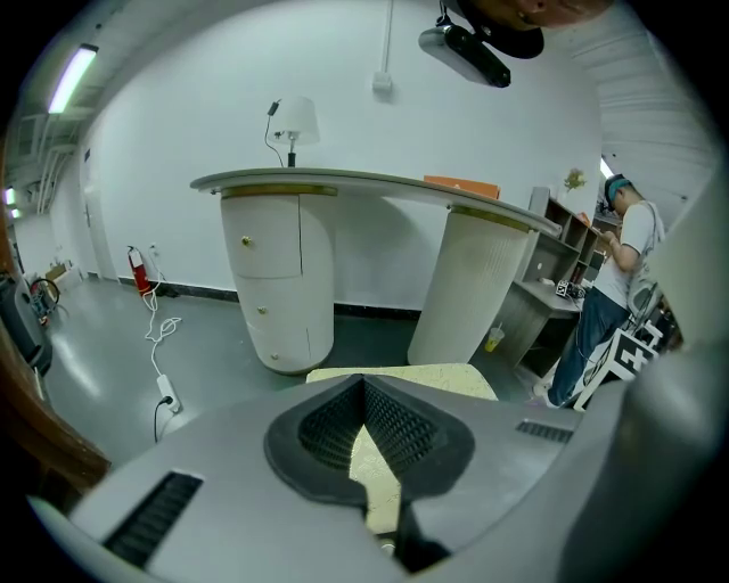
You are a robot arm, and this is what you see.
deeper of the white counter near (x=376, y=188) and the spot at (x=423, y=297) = spot at (x=423, y=297)
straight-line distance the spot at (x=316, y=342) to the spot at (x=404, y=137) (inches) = 40.7
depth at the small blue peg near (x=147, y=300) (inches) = not in view
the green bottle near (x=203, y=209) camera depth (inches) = green bottle not visible
